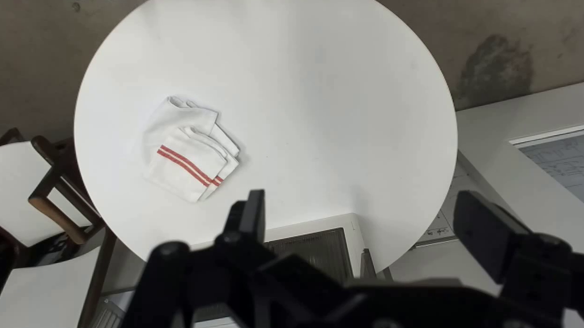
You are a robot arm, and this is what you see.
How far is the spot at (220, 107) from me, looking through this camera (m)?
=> 0.739 meters
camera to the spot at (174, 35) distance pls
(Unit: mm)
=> 663 millimeters
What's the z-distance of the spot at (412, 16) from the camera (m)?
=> 1.250 meters
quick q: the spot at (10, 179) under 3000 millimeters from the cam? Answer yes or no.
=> Yes
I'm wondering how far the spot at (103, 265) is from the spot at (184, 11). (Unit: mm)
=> 1153 millimeters
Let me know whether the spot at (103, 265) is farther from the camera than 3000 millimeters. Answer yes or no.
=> No
